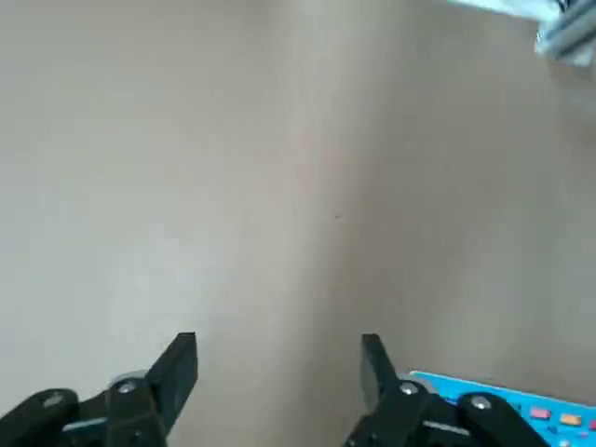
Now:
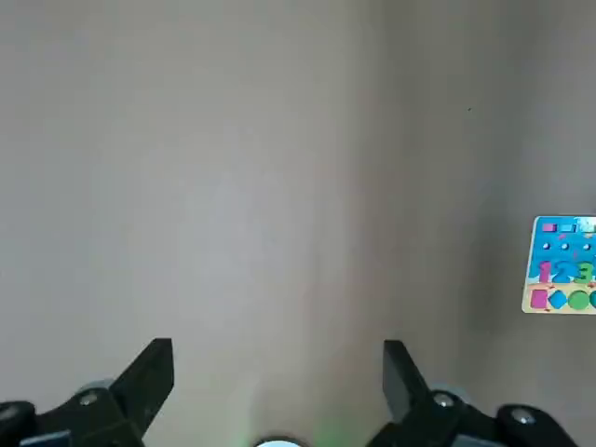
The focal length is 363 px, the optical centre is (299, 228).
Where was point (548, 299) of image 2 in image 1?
out of view
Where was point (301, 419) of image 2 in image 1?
out of view
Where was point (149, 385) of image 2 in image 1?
on the gripper
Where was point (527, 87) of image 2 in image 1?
[412, 203]
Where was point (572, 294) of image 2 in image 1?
out of view
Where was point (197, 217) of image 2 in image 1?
out of view
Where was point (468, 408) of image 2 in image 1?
on the gripper
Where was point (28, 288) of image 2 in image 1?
out of view
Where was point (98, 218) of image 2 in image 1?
out of view
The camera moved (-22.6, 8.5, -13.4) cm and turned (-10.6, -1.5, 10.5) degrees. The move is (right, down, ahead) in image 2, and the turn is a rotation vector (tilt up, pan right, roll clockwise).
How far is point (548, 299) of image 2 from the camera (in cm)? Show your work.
Same point in image 1: out of view, so can't triangulate
Depth ≈ 64.1 cm
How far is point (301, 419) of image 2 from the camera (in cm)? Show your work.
Same point in image 1: out of view, so can't triangulate
Depth ≈ 70.2 cm
